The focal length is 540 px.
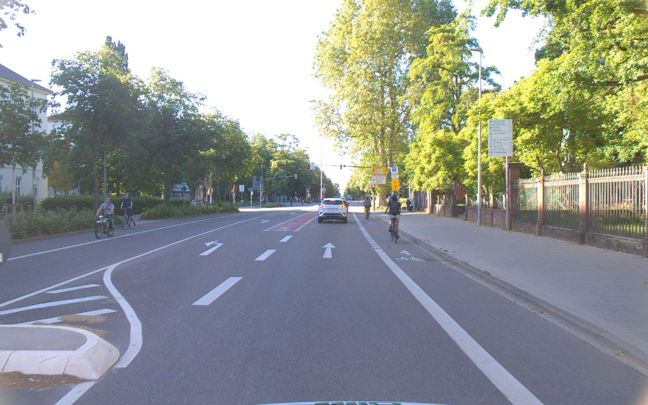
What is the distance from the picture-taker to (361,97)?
2404 inches

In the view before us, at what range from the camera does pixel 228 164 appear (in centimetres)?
6040

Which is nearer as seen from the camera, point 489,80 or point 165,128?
point 165,128

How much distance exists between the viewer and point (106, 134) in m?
30.1

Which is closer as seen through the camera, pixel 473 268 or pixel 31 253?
pixel 473 268

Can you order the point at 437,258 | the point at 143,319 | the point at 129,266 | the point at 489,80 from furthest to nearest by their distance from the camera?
the point at 489,80 > the point at 437,258 > the point at 129,266 > the point at 143,319

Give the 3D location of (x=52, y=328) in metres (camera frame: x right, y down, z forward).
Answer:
(-2.89, 1.28, 5.69)

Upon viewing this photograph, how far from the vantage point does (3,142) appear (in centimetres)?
2127

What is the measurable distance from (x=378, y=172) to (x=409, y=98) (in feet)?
47.5

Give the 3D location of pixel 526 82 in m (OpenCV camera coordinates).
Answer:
(9.44, -5.34, 26.08)

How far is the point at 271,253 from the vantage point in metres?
15.5

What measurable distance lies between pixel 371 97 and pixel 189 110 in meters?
24.2

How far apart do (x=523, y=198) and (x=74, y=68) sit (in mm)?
22784

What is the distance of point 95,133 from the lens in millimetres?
29842

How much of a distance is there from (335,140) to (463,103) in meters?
25.7

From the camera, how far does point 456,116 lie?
161 feet

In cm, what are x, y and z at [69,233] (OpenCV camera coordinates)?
(-1194, 149, 2506)

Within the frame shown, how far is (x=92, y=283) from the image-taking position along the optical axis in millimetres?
9621

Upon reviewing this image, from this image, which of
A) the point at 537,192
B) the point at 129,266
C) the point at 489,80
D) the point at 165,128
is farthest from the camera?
the point at 489,80

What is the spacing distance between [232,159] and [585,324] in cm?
5498

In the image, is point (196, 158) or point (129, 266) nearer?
point (129, 266)

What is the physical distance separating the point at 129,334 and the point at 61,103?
26.5 m

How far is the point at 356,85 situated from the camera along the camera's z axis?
61.9 metres
